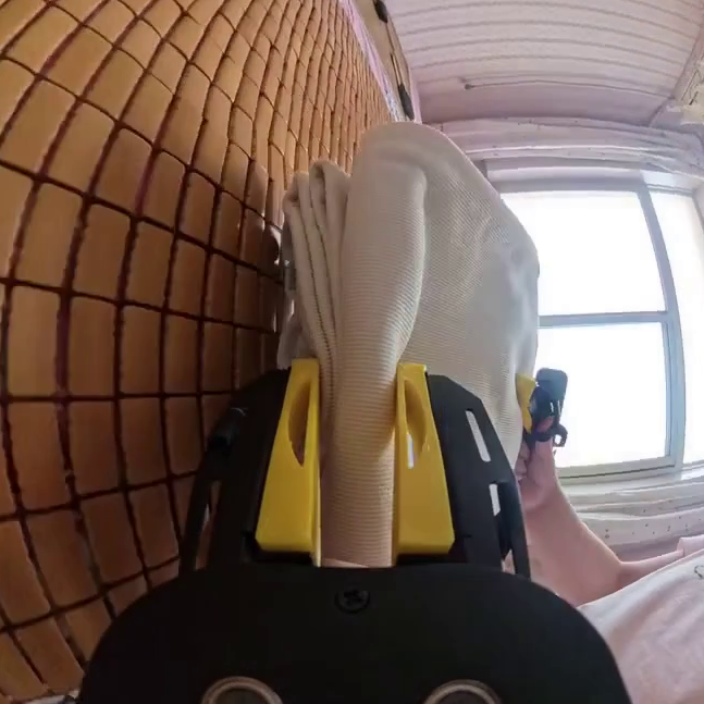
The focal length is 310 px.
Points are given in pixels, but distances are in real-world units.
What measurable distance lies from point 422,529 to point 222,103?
0.245 meters

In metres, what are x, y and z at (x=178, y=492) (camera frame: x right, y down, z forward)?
(-0.082, 0.065, 0.122)

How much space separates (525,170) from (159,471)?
7.756ft

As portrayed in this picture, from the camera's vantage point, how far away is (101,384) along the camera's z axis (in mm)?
94

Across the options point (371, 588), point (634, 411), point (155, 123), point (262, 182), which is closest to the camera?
point (371, 588)

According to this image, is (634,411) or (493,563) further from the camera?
(634,411)

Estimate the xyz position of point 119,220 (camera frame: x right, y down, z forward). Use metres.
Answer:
(-0.097, -0.055, 0.099)

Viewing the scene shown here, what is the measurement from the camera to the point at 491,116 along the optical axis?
155.7 centimetres

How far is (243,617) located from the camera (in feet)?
0.132

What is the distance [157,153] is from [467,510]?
0.187 meters

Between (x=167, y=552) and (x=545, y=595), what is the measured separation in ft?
0.481

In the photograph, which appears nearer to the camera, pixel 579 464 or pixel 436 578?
pixel 436 578

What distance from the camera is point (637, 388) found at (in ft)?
4.782

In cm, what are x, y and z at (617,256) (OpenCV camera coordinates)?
(179.4, -66.2, 153.9)

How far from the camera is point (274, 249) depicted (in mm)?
210

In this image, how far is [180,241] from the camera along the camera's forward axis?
13.1cm

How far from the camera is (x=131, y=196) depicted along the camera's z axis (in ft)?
0.338

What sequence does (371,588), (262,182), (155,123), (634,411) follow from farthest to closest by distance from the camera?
1. (634,411)
2. (262,182)
3. (155,123)
4. (371,588)

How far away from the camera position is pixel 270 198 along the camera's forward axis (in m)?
0.205

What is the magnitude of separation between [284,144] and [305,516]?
27.7cm

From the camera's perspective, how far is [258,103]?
0.625 feet

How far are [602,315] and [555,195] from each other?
0.898 meters

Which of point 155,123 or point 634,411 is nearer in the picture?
point 155,123
